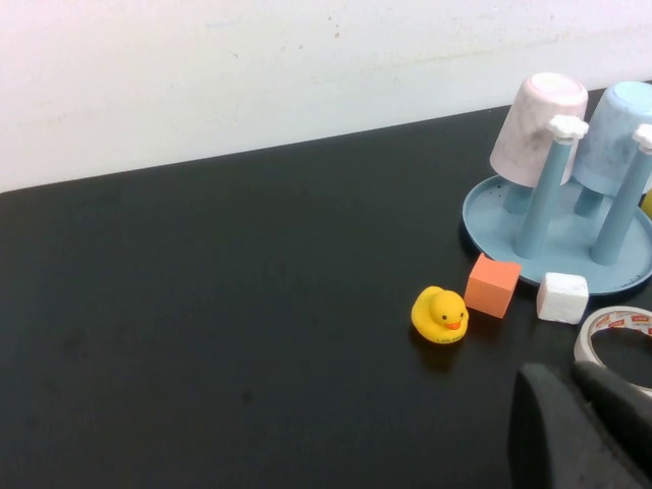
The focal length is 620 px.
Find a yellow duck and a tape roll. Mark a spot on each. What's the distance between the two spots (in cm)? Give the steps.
Yellow duck: pixel (440, 315), depth ≈ 50.8 cm
Tape roll: pixel (621, 316), depth ≈ 55.0 cm
Offset across the image ≈ 16.6 cm
Depth offset = 55.0 - 50.8 = 4.2 cm
Total distance = √(offset across the image² + depth offset²) = √(16.6² + 4.2²) = 17.1 cm
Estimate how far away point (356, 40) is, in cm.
72.8
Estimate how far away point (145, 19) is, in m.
0.618
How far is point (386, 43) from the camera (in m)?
0.747
